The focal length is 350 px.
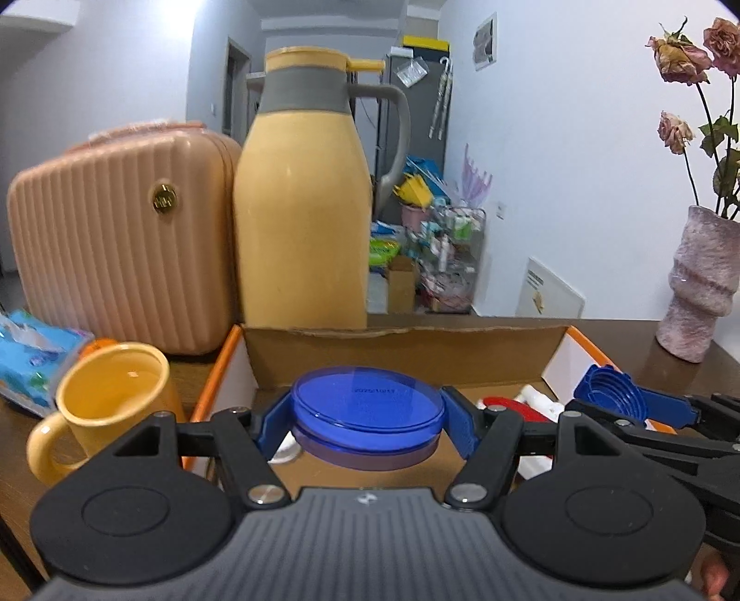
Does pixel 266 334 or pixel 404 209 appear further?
pixel 404 209

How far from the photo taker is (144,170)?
240 mm

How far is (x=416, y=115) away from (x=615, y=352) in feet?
8.596

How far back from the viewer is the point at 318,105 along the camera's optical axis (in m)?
0.263

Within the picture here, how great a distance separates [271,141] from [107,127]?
2.807 metres

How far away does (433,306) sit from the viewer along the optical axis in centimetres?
207.1

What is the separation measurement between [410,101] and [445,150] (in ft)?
1.659

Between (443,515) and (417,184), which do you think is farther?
(417,184)

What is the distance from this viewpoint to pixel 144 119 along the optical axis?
1.868 meters

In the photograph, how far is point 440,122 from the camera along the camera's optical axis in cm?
248.8

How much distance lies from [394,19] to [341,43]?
0.748 meters

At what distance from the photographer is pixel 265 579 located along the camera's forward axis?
0.037 m

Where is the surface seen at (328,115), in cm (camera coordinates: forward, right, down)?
(26.8, -3.6, -16.9)

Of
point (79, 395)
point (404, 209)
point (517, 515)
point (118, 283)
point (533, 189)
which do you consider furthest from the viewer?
point (404, 209)

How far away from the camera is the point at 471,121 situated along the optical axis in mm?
1979

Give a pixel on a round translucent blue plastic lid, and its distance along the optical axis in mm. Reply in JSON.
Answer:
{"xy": [368, 407], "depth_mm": 130}

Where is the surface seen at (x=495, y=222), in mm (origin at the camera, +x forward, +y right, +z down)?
(1704, 669, -455)

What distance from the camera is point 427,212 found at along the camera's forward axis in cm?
225.3
